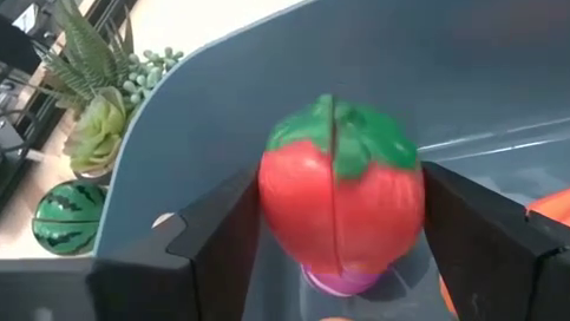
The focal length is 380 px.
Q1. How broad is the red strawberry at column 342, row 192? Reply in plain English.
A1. The red strawberry at column 342, row 192 has a width of 3.9 centimetres.

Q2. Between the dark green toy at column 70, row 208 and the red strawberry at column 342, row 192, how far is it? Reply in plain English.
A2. The 3D distance between the red strawberry at column 342, row 192 and the dark green toy at column 70, row 208 comes to 29.7 centimetres.

